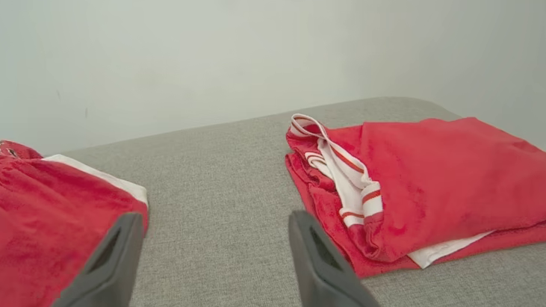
**Question:** depth of point <459, 279>
Reply in plain English.
**Answer:** Maybe 226 mm.

**Question:** Quick one: depth of the garment @ <4, 252>? Reply in plain English.
**Answer:** About 196 mm.

**Question:** quick check: point <58, 232> or point <336, 191> closer to cam? Reply in plain English.
**Answer:** point <58, 232>

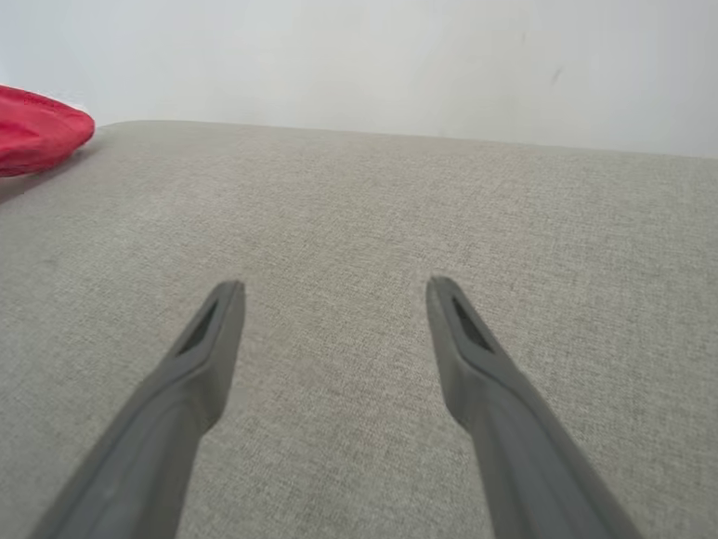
**Question:** depth of point <305, 107>
Reply in plain English.
**Answer:** Maybe 627 mm.

**Question:** Quick one: depth of point <261, 415>? Reply in plain English.
**Answer:** About 166 mm.

**Question:** quick check: point <375, 176> or the pale wall @ <407, 23> closer to cam? Reply in plain English.
**Answer:** point <375, 176>

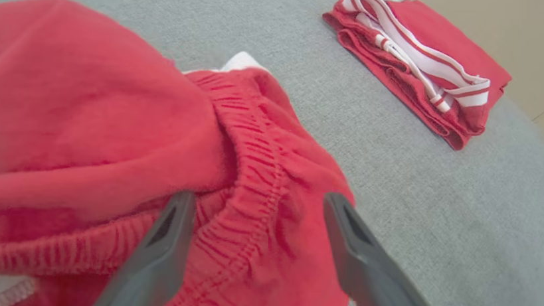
**Question:** depth of point <355, 45>
Reply in plain English.
**Answer:** Maybe 319 mm.

**Question:** Quick one: depth of point <501, 280>? Reply in plain English.
**Answer:** About 235 mm.

**Question:** quick check: point <390, 117> or point <481, 258> closer to cam? Reply in plain English.
**Answer:** point <481, 258>

